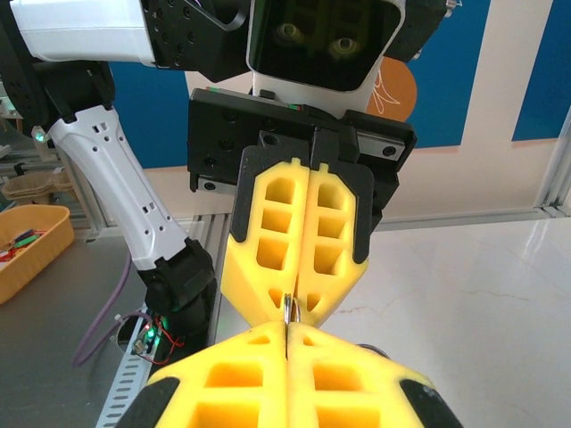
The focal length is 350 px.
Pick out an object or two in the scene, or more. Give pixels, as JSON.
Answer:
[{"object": "wire", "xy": [287, 312]}, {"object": "yellow tray", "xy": [31, 241]}]

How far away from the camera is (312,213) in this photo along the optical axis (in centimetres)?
12.6

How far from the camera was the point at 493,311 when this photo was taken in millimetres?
521

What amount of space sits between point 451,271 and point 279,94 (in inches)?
21.67

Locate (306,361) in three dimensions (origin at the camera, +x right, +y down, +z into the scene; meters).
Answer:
(0.005, 0.030, 0.070)

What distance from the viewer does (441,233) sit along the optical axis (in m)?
0.691

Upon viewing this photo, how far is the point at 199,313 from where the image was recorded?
48.8 centimetres

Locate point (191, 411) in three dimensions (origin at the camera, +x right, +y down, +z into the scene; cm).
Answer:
(-1.5, 3.2, 5.6)

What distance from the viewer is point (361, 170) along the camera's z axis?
5.40 inches

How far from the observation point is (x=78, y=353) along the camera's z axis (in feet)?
1.636

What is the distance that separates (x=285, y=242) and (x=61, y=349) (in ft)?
1.774

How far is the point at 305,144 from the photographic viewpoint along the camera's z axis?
0.138 meters

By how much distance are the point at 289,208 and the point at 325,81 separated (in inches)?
1.91

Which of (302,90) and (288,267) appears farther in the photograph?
(302,90)

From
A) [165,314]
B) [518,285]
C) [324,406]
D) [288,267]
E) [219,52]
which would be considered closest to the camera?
[324,406]

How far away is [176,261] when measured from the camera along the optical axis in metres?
0.441

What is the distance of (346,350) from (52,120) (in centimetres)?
40.0

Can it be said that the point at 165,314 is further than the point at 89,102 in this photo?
Yes
